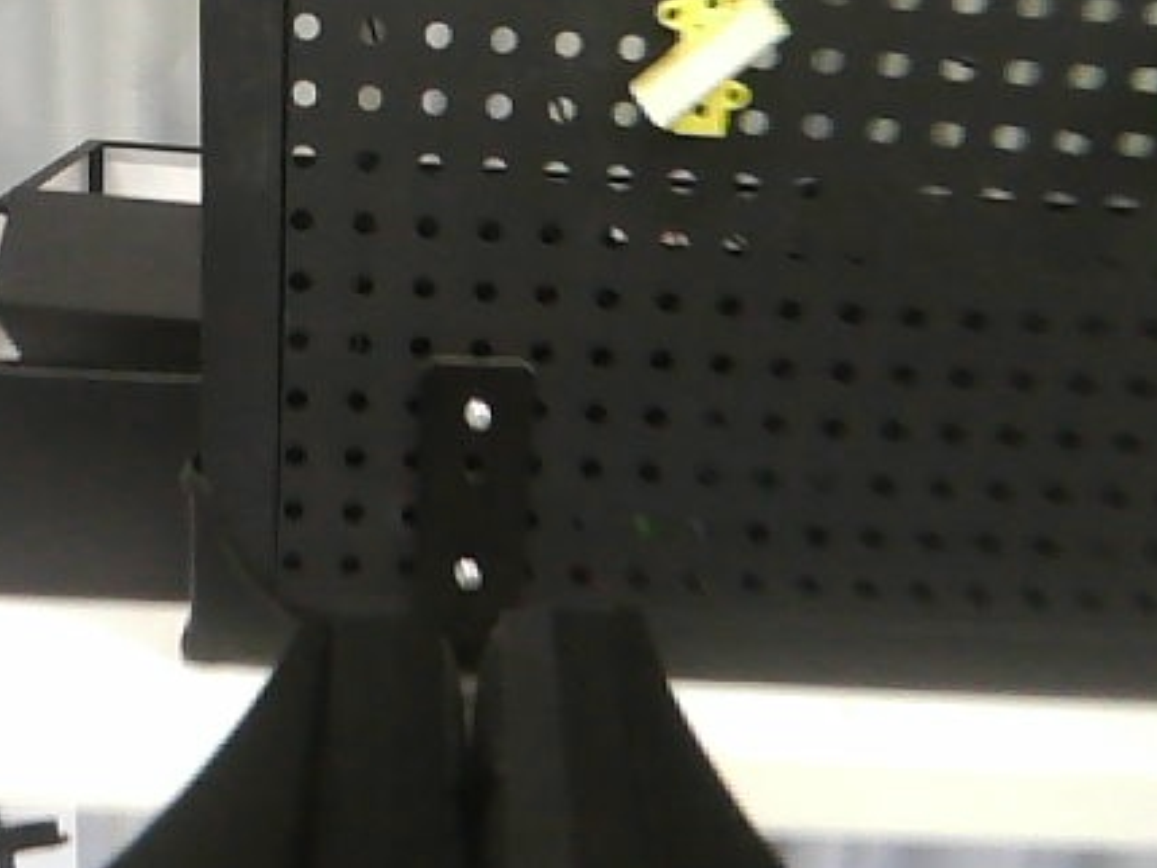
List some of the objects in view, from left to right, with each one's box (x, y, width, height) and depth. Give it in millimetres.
black metal bracket: [181, 461, 118, 205]; 366 mm
black metal bracket: [415, 359, 122, 310]; 350 mm

